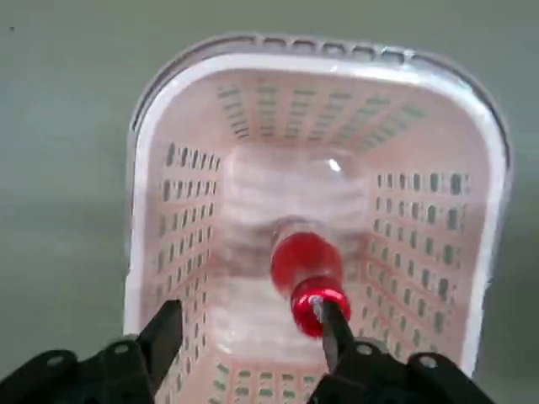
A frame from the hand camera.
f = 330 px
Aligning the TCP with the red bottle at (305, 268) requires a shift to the right.
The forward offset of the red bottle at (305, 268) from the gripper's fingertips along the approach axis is 0.03 m.
